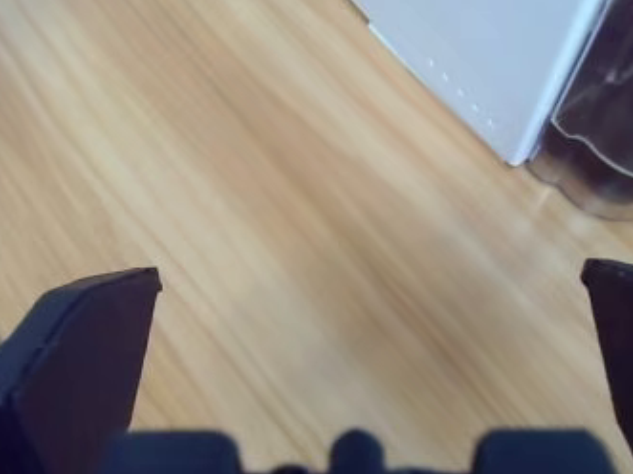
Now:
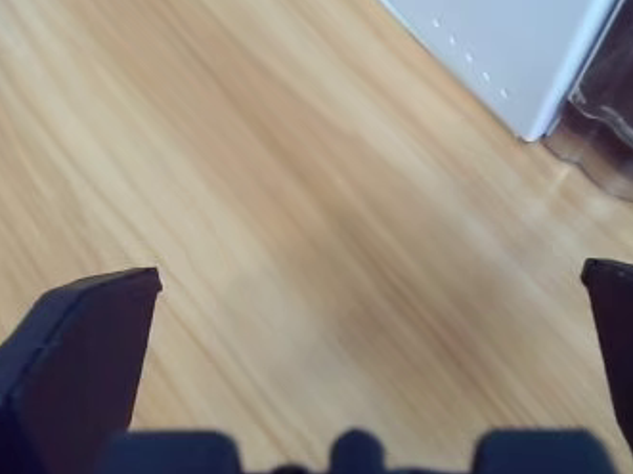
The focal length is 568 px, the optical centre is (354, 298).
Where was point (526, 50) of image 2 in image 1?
[510, 86]
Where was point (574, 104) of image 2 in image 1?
[556, 127]
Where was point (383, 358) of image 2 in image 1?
[385, 358]
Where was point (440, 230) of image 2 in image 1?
[436, 244]
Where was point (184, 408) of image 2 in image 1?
[206, 408]
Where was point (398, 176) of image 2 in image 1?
[398, 196]
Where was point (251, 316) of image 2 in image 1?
[265, 320]
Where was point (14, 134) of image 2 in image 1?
[50, 157]
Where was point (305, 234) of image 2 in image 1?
[314, 247]
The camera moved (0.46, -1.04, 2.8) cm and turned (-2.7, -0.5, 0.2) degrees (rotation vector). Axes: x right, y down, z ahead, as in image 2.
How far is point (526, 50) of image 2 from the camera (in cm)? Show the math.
Same point in image 1: (510, 86)
Lens distortion: small
With the camera's turn undone = (510, 86) rotated by (2.7, 0.5, -0.2) degrees = (518, 54)
Disparity in x = 518 - 526 = -8 px, too small to triangulate
Depth by eye ~ 22.3 cm
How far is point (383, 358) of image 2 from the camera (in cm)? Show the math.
Same point in image 1: (385, 358)
Lens distortion: small
With the camera's turn undone = (385, 358) rotated by (2.7, 0.5, -0.2) degrees = (390, 331)
Disparity in y = 331 - 358 = -27 px
Pixels from centre = 331 - 298 = 33 px
Depth = (focal length * move down - pixels from centre * move ahead) / disparity = (568 * (-1.04) - 33 * 2.8) / (-27) = (-590.72 - 92.4) / (-27) = -683.12 / (-27) = 25.3 cm
